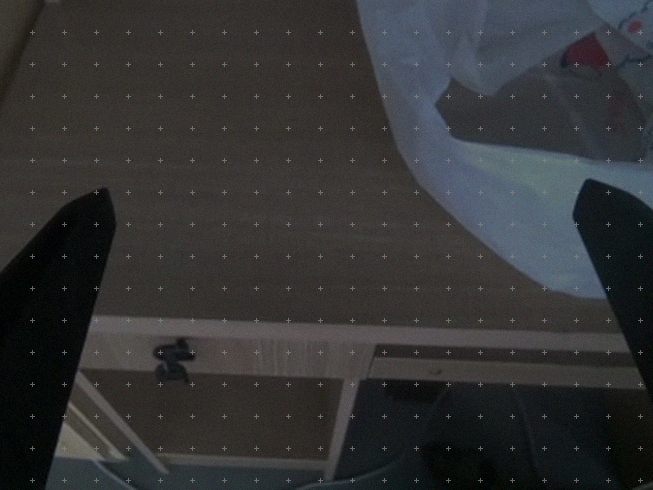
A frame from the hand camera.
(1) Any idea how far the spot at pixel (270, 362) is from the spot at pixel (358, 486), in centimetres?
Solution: 58.5 cm
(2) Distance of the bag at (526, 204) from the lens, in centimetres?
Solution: 32.6 cm
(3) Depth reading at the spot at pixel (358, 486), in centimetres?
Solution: 98.6 cm
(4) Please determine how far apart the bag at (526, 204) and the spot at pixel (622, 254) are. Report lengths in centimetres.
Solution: 22.1 cm
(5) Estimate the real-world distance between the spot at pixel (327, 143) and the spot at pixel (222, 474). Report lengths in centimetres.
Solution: 70.3 cm
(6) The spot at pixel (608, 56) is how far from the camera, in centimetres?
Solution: 51.7 cm
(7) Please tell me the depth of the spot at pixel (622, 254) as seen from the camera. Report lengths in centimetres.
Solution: 11.2 cm
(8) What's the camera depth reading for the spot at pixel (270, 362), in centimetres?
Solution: 48.8 cm
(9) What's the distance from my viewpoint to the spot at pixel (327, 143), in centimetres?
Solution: 47.2 cm
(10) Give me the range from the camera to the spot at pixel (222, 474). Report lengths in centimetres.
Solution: 98.4 cm
